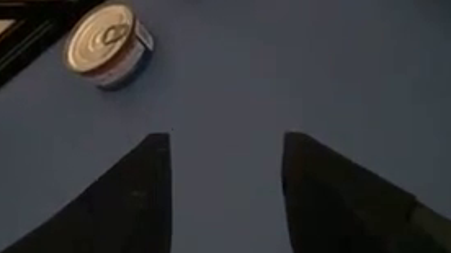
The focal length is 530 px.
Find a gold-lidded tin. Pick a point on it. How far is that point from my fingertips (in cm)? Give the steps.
Where the fingertips would meet: pixel (228, 151), depth ≈ 10.9 cm
Gold-lidded tin: pixel (111, 39), depth ≈ 51.9 cm
Ahead = object depth - fingertip depth = 51.9 - 10.9 = 41.0 cm
Right of the fingertips ≈ -7.4 cm
Down from the fingertips ≈ -3.9 cm
Distance = √(ahead² + right² + down²) = √(41.0² + (-7.4)² + (-3.9)²) = 41.8 cm
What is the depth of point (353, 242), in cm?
7.0
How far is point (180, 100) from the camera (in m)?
0.480
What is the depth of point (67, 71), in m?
0.604
